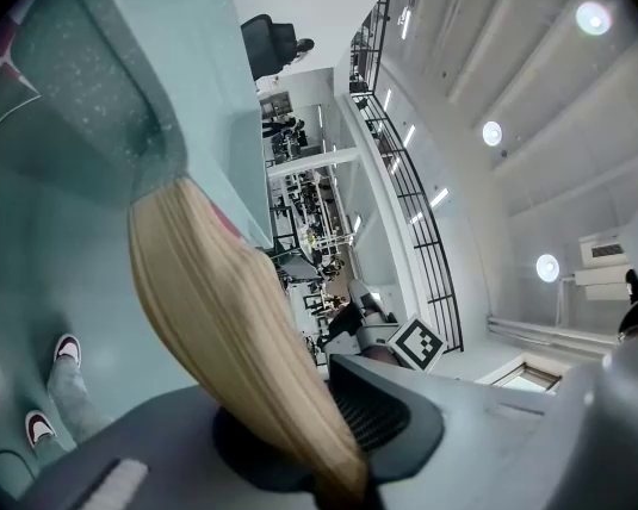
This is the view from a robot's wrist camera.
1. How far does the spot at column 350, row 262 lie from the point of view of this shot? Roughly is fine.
17 ft
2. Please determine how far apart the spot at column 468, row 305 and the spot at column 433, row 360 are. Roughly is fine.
16 ft
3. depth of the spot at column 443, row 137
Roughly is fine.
14 ft
